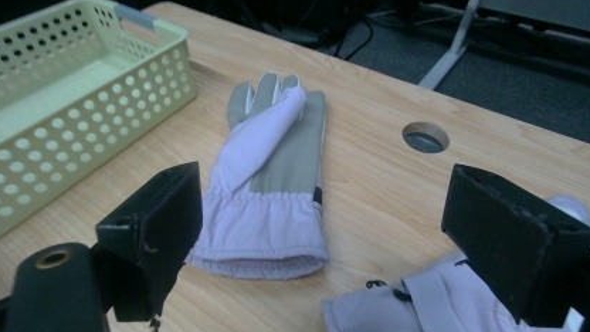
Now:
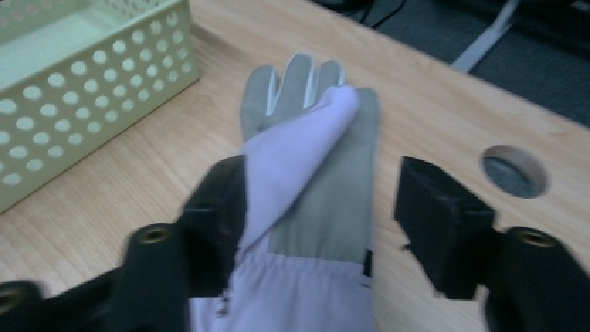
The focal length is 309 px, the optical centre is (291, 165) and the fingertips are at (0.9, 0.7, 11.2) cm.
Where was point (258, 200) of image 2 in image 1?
[240, 162]
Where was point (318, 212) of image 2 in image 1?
[282, 167]
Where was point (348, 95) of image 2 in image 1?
[298, 92]
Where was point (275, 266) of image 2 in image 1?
[255, 199]
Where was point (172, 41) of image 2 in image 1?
[176, 69]
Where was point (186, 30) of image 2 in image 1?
[185, 61]
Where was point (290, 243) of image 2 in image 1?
[264, 186]
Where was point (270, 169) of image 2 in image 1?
[246, 144]
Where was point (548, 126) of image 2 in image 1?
[449, 107]
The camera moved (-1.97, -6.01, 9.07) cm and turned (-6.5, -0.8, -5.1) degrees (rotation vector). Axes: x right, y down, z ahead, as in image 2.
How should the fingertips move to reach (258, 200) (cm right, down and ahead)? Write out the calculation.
Match in image 1: (240, 162)
Lens distortion: small
With the camera's turn undone = (240, 162) rotated by (6.5, 0.8, 5.1) degrees = (246, 122)
Parallax in y = 122 - 200 = -78 px
Pixels from centre = 122 - 165 = -43 px
Depth = (focal length * move down - pixels from centre * move ahead) / parallax = (309 * (-6.01) - (-43) * 9.07) / (-78) = (-1857.09 - (-390.01)) / (-78) = -1467.08 / (-78) = 18.8 cm
Right of the camera = (x - centre x) * depth / focal length = (258 - 291) * 18.8 / 309 = -2.0 cm
Down from the camera = (y - centre y) * depth / focal length = (200 - 165) * 18.8 / 309 = 2.1 cm
Offset = (right, down, depth) - fingertips = (-2.0, 2.1, 18.8) - (0.9, 0.7, 11.2) = (-2.9, 1.4, 7.6) cm
Between the fingers? no
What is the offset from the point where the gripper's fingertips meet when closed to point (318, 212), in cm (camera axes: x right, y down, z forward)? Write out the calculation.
Match in image 1: (282, 167)
Lens distortion: small
With the camera's turn undone = (282, 167) rotated by (6.5, 0.8, 5.1) degrees = (288, 131)
Parallax in y = 131 - 212 = -81 px
Pixels from centre = 131 - 165 = -34 px
Depth = (focal length * move down - pixels from centre * move ahead) / parallax = (309 * (-6.01) - (-34) * 9.07) / (-81) = (-1857.09 - (-308.38)) / (-81) = -1548.71 / (-81) = 19.1 cm
Right of the camera = (x - centre x) * depth / focal length = (318 - 291) * 19.1 / 309 = 1.7 cm
Down from the camera = (y - centre y) * depth / focal length = (212 - 165) * 19.1 / 309 = 2.9 cm
Offset = (right, down, depth) - fingertips = (1.7, 2.9, 19.1) - (0.9, 0.7, 11.2) = (0.8, 2.2, 7.9) cm
Between the fingers? no
